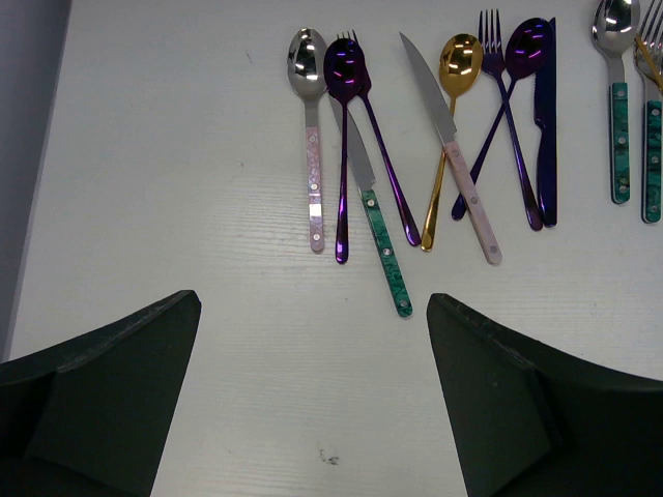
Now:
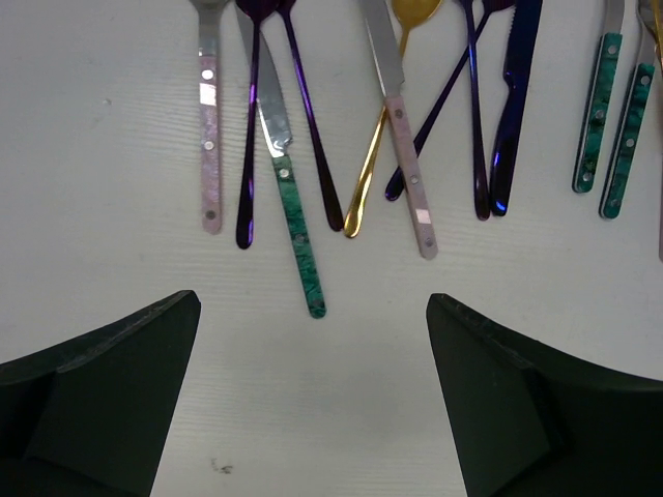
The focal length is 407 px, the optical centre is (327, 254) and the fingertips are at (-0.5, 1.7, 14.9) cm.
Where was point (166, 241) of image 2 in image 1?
[281, 260]
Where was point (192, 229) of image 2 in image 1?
[301, 250]
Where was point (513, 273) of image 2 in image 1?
[573, 274]
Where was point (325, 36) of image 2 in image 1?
[394, 108]
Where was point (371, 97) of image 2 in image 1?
[433, 146]
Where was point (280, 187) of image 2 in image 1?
[368, 214]
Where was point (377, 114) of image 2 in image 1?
[439, 157]
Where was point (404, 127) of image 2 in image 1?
[461, 163]
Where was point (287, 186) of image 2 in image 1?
[373, 213]
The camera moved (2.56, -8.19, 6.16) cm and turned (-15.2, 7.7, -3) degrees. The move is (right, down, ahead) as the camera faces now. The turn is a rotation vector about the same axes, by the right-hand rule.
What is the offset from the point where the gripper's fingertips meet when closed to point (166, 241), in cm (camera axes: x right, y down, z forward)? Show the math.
In image 1: (281, 260)
Lens distortion: small
Without the rotation = (281, 260) rotated by (15.2, -7.7, 3) degrees = (224, 144)
Parallax in y = 144 - 241 = -97 px
Pixels from centre = 144 - 254 = -110 px
Depth = (focal length × move down - pixels from centre × move ahead) / parallax = (407 × (-8.19) - (-110) × 6.16) / (-97) = (-3333.33 - (-677.6)) / (-97) = -2655.73 / (-97) = 27.4 cm
Right of the camera = (x - centre x) × depth / focal length = (166 - 327) × 27.4 / 407 = -10.8 cm
Down from the camera = (y - centre y) × depth / focal length = (241 - 254) × 27.4 / 407 = -0.9 cm
From the fingertips = (right, down, depth) - fingertips = (-10.8, -0.9, 27.4) - (-0.5, 1.7, 14.9) = (-10.3, -2.6, 12.5) cm
Is that point where the fingertips would close? no
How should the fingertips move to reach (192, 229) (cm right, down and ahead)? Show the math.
In image 1: (301, 250)
Lens distortion: small
Without the rotation = (301, 250) rotated by (15.2, -7.7, 3) degrees = (246, 135)
Parallax in y = 135 - 229 = -94 px
Pixels from centre = 135 - 254 = -119 px
Depth = (focal length × move down - pixels from centre × move ahead) / parallax = (407 × (-8.19) - (-119) × 6.16) / (-94) = (-3333.33 - (-733.04)) / (-94) = -2600.29 / (-94) = 27.7 cm
Right of the camera = (x - centre x) × depth / focal length = (192 - 327) × 27.7 / 407 = -9.2 cm
Down from the camera = (y - centre y) × depth / focal length = (229 - 254) × 27.7 / 407 = -1.7 cm
From the fingertips = (right, down, depth) - fingertips = (-9.2, -1.7, 27.7) - (-0.5, 1.7, 14.9) = (-8.7, -3.4, 12.8) cm
Is that point where the fingertips would close? no
